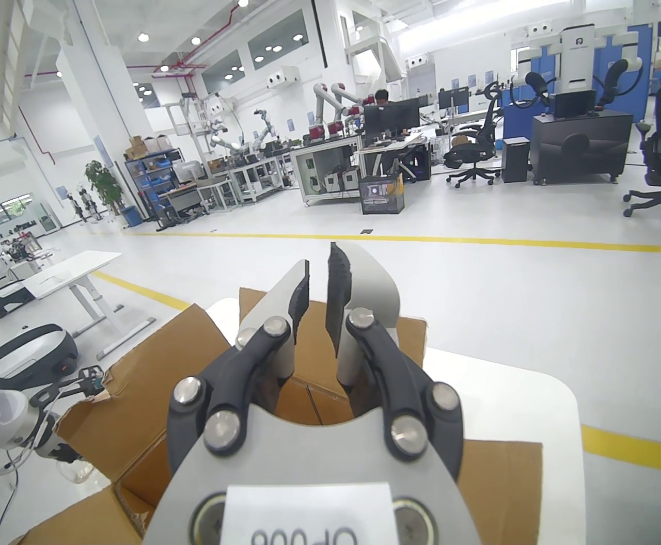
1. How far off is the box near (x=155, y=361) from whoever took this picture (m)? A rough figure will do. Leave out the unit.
0.4
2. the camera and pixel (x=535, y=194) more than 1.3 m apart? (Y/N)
Y
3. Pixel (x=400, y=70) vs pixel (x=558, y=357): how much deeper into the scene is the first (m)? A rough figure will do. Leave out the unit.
4.8
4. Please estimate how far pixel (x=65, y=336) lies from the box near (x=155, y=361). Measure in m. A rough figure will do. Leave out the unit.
2.1
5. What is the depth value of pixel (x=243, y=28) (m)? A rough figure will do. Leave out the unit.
6.1
